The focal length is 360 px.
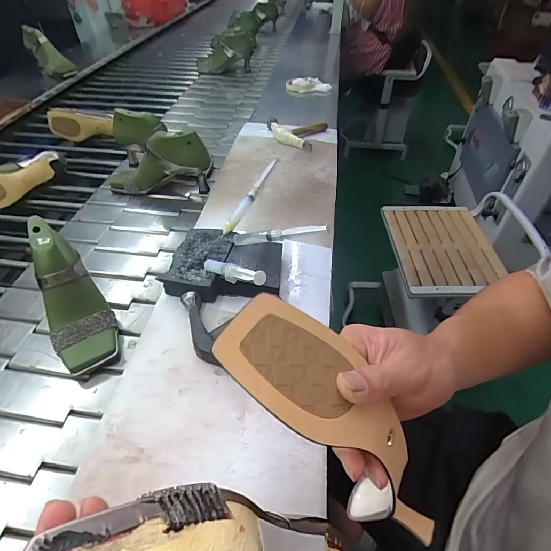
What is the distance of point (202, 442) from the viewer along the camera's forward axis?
38.4cm

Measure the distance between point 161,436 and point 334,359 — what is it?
0.244 m

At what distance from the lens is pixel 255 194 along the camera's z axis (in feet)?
1.947

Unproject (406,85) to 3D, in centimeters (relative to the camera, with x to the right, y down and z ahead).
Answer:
(79.2, -115.1, 216.4)

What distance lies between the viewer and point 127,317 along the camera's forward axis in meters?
0.569

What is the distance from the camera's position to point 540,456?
0.914 feet

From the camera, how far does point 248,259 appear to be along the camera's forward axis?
1.775 feet

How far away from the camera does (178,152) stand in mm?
748

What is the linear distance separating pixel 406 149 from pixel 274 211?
2.051 meters

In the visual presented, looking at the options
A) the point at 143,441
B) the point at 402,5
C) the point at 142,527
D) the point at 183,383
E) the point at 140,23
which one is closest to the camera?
the point at 142,527

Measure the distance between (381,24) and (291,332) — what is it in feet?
6.726

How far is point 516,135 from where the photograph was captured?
50.70 inches

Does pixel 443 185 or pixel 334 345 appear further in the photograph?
pixel 443 185

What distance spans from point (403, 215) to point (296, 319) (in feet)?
3.190

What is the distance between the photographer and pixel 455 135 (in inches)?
89.19

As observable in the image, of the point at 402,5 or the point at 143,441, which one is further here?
the point at 402,5

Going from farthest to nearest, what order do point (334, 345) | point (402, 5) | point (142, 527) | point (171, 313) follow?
1. point (402, 5)
2. point (171, 313)
3. point (334, 345)
4. point (142, 527)

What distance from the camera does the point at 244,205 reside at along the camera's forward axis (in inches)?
23.09

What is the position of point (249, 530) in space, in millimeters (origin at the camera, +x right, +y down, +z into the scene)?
(-14, 139, 194)

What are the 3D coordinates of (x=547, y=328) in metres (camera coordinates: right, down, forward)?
(0.280, 0.055, 0.369)

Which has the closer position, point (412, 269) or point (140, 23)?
point (412, 269)

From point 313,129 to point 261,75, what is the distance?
2.493ft

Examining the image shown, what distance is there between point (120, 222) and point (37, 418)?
0.415 meters
